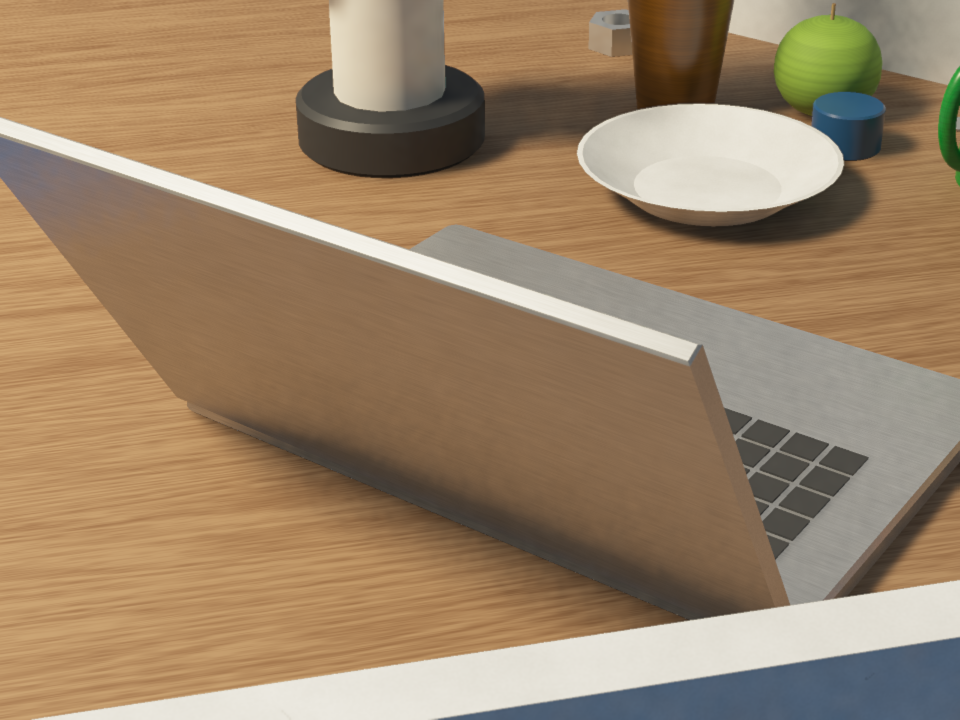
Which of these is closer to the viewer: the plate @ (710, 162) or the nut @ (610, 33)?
The plate, by the look of it.
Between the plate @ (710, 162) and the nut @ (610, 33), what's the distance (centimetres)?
Roughly 20.0 centimetres.
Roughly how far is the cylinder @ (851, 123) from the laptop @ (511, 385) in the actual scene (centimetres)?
About 53.2 centimetres.
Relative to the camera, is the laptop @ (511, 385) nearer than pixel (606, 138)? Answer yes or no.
yes
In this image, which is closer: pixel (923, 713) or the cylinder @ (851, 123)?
Pixel (923, 713) is in front.
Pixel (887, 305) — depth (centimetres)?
I'd say 88.7 centimetres.
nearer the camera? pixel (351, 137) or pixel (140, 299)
Pixel (140, 299), it seems.
